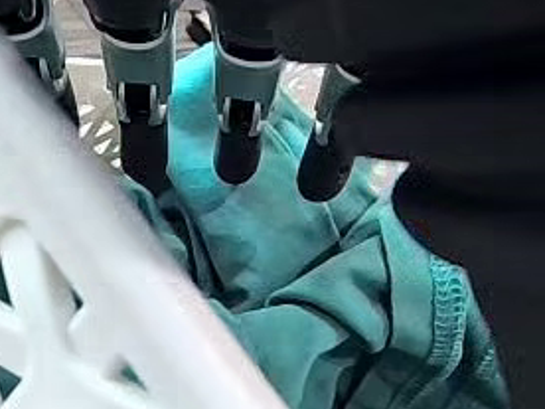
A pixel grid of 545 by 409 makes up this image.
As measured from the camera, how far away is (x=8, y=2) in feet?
0.263

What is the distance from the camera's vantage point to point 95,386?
58 mm

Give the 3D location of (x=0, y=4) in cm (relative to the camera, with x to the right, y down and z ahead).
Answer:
(-3.5, -2.5, 8.0)

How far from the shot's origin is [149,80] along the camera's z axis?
147mm

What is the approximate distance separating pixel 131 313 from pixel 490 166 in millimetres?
32

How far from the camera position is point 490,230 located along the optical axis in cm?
5.4

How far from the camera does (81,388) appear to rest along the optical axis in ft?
0.194

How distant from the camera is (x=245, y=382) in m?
0.047

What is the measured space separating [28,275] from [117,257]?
1.6cm

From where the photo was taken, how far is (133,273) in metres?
0.047

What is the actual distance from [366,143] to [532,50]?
0.051 ft

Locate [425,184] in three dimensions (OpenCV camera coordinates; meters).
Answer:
(0.015, -0.002, 0.058)

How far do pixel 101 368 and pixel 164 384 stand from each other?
0.48 inches

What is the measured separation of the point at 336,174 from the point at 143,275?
5.08 inches

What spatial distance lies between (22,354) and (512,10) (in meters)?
0.057

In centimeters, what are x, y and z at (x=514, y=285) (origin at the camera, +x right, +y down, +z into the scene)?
(2.2, 0.8, 5.6)

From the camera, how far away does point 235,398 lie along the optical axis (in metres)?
0.046

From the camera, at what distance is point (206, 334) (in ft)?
0.155
